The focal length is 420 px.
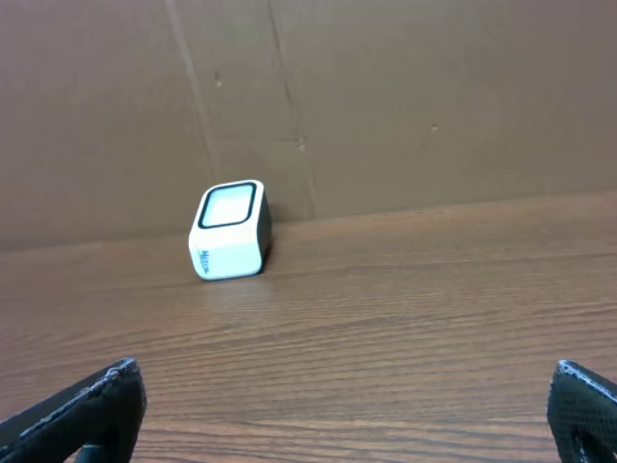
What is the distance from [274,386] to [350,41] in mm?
433

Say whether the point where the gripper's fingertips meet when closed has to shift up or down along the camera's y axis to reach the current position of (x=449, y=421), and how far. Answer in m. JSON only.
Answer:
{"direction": "down", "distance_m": 0.099}

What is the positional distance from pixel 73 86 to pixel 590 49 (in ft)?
2.403

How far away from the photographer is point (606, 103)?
0.499m

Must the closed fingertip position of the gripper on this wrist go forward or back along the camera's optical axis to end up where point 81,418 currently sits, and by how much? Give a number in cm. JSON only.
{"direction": "back", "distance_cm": 1.8}

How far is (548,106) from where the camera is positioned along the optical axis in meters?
0.517

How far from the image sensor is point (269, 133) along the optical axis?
62.6cm

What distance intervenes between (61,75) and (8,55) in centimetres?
8.7

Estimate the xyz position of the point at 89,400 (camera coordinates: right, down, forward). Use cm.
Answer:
(-4.0, 3.1, 7.9)

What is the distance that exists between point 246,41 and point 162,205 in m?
0.306

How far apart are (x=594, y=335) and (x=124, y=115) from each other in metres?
0.680

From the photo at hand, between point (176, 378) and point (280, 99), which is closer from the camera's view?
point (176, 378)

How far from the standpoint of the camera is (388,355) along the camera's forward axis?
1.173 feet

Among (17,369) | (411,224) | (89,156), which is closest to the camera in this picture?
(17,369)

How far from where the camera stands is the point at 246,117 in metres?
0.625

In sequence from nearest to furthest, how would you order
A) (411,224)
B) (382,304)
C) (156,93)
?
(382,304) → (411,224) → (156,93)

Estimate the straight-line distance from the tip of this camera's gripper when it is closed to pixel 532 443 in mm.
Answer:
235

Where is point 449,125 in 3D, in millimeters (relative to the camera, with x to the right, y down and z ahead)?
(195, -146, 558)

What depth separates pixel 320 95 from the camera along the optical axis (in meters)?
0.585

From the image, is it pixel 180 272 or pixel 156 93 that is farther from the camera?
pixel 156 93

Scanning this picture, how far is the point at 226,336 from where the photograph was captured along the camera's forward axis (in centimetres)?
43.6

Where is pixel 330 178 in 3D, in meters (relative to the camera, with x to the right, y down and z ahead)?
(0.036, -0.081, 0.632)

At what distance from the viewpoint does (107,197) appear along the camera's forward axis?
745 mm

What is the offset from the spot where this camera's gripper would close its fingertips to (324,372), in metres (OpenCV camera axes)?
(0.006, 0.086, 0.264)

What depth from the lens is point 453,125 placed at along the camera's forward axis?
0.557 meters

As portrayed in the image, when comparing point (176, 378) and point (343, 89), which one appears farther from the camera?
point (343, 89)

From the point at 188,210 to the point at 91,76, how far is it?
0.244 metres
